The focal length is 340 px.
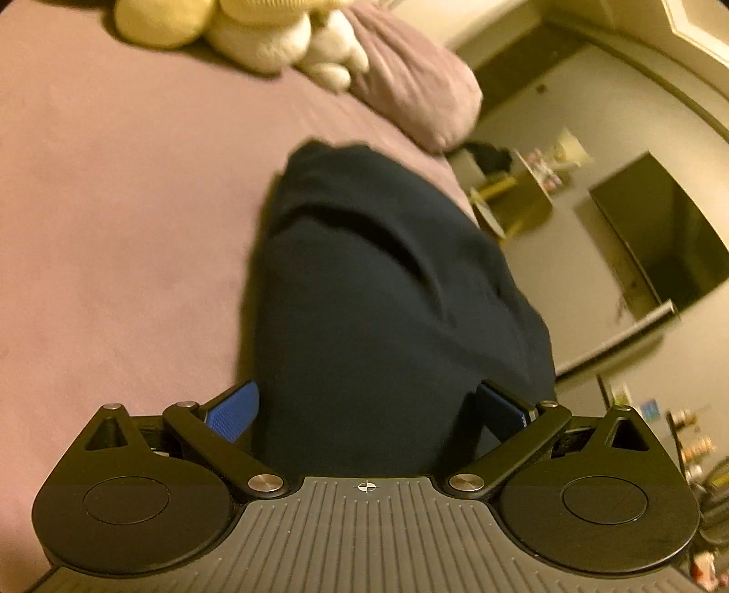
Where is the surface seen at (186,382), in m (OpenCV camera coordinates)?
(-0.090, 0.040, 0.158)

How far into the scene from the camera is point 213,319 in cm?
18.8

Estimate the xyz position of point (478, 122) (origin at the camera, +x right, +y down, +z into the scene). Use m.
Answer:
(1.118, -1.718, 2.713)

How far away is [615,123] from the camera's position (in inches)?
63.87

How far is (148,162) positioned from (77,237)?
0.304 ft

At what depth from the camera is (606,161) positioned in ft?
5.46

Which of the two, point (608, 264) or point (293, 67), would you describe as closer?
point (293, 67)

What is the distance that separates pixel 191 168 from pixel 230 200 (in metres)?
0.04

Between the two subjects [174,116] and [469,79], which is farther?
[469,79]

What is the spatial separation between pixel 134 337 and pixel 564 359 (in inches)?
78.66

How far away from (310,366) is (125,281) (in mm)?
117

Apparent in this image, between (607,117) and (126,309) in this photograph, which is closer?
(126,309)

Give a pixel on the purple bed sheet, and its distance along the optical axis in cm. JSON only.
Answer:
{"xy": [114, 227], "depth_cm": 16.4}

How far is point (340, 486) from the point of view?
0.06 metres

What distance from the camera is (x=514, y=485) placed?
5.7cm

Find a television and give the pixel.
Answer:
(670, 237)

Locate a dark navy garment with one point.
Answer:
[387,292]

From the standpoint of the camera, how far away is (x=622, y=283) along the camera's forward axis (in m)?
1.48

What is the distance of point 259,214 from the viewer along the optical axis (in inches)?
10.30

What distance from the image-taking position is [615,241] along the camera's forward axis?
5.091 ft
